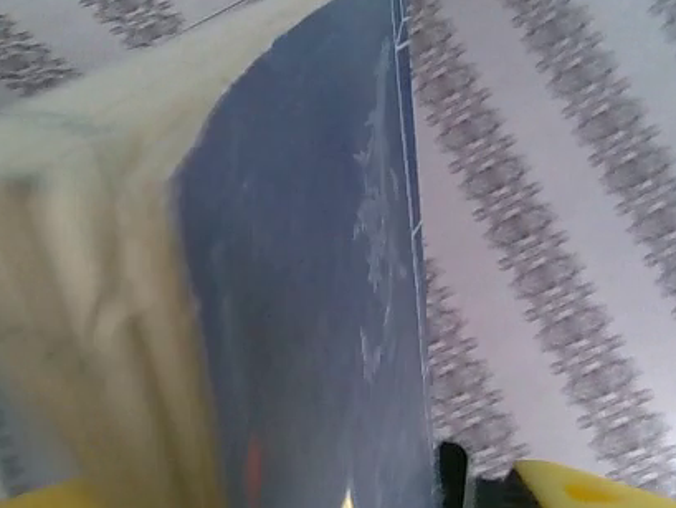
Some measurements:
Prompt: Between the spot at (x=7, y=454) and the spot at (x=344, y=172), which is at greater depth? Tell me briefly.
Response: The spot at (x=7, y=454) is further away.

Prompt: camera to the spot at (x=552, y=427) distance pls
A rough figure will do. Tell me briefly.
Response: Close to 66 centimeters.

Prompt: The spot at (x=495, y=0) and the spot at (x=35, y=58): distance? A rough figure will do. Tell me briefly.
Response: The distance is about 51 centimeters.

